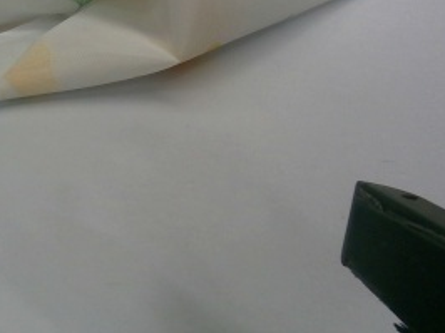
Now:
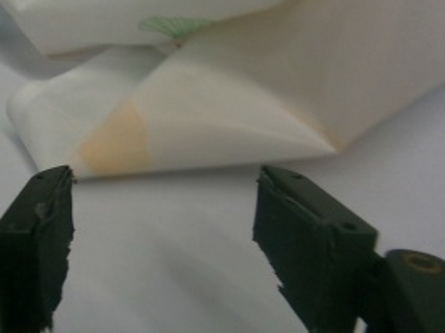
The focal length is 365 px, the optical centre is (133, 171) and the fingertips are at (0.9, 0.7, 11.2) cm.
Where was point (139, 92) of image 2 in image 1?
[49, 35]
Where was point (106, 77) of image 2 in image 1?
[29, 33]
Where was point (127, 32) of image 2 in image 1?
[43, 0]
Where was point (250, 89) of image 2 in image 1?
[128, 30]
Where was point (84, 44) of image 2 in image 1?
[15, 14]
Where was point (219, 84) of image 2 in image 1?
[107, 28]
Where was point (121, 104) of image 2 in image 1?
[34, 41]
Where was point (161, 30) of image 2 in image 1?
out of view
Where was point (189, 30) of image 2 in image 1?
out of view
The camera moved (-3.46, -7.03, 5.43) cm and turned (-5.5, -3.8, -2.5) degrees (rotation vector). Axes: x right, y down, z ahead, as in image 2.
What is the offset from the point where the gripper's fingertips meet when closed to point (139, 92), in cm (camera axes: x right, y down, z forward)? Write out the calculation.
Same point in image 1: (49, 35)
Lens distortion: small
Without the rotation = (49, 35) rotated by (5.5, 3.8, 2.5) degrees = (78, -8)
Shift in y = -8 - 92 = -100 px
Pixels from centre = -8 - 171 = -179 px
Depth = (focal length * move down - pixels from centre * move ahead) / shift = (365 * (-7.03) - (-179) * 5.43) / (-100) = (-2565.95 - (-971.97)) / (-100) = -1593.98 / (-100) = 15.9 cm
Right of the camera = (x - centre x) * depth / focal length = (139 - 133) * 15.9 / 365 = 0.3 cm
Down from the camera = (y - centre y) * depth / focal length = (92 - 171) * 15.9 / 365 = -3.4 cm
Offset = (right, down, depth) - fingertips = (0.3, -3.4, 15.9) - (0.9, 0.7, 11.2) = (-0.6, -4.1, 4.7) cm
Between the fingers? no
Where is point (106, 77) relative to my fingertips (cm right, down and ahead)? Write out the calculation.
Same point in image 1: (29, 33)
Lens distortion: small
Without the rotation = (29, 33) rotated by (5.5, 3.8, 2.5) degrees = (58, -10)
Shift in y = -10 - 77 = -87 px
Pixels from centre = -10 - 171 = -181 px
Depth = (focal length * move down - pixels from centre * move ahead) / shift = (365 * (-7.03) - (-181) * 5.43) / (-87) = (-2565.95 - (-982.83)) / (-87) = -1583.12 / (-87) = 18.2 cm
Right of the camera = (x - centre x) * depth / focal length = (106 - 133) * 18.2 / 365 = -1.3 cm
Down from the camera = (y - centre y) * depth / focal length = (77 - 171) * 18.2 / 365 = -4.7 cm
Offset = (right, down, depth) - fingertips = (-1.3, -4.7, 18.2) - (0.9, 0.7, 11.2) = (-2.2, -5.4, 7.0) cm
Between the fingers? no
